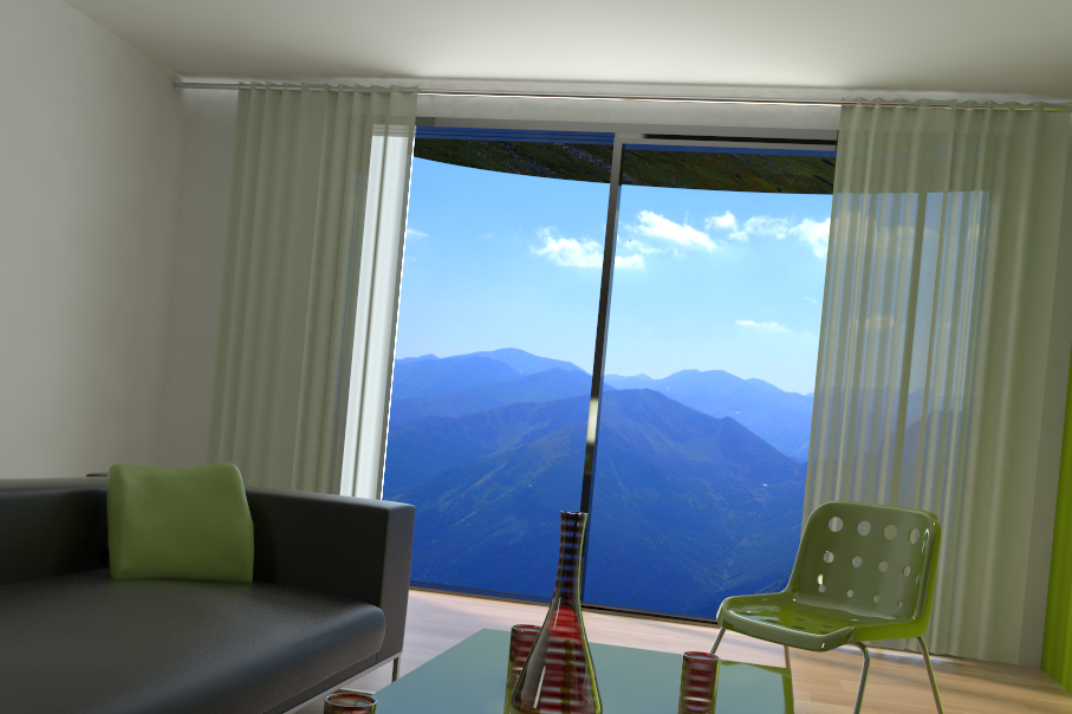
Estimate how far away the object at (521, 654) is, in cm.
223.0
